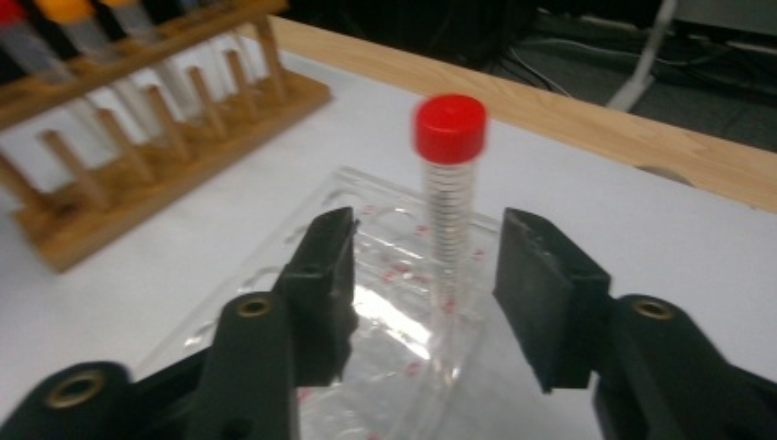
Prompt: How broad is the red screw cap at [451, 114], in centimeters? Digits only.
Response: 1.8

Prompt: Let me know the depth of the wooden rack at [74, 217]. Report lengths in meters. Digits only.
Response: 0.259

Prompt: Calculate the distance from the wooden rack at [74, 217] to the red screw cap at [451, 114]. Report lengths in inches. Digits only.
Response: 10.6

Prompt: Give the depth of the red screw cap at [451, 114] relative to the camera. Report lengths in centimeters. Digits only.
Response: 10.9

